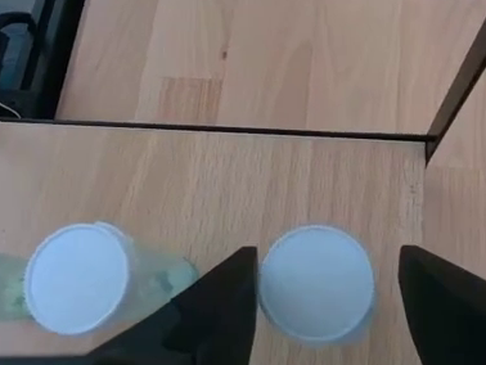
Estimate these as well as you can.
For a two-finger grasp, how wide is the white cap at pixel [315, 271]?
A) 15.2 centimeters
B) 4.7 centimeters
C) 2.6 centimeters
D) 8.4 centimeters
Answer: C
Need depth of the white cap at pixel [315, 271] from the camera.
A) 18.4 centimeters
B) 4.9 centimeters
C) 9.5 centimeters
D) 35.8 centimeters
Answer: C
